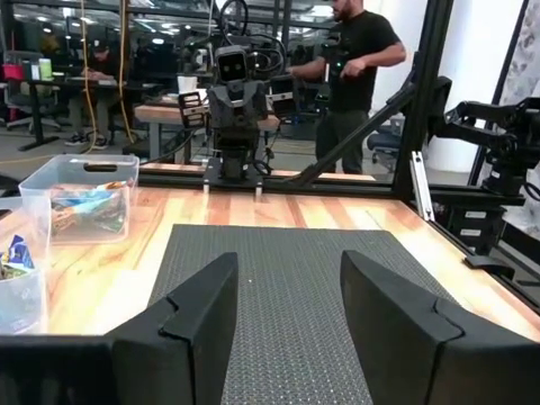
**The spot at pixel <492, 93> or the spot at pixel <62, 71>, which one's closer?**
spot at pixel <492, 93>

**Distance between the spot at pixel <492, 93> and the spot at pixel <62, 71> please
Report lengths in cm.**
407.5

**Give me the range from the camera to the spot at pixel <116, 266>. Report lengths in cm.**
44.5

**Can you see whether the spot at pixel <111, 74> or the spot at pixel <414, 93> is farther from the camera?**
spot at pixel <111, 74>

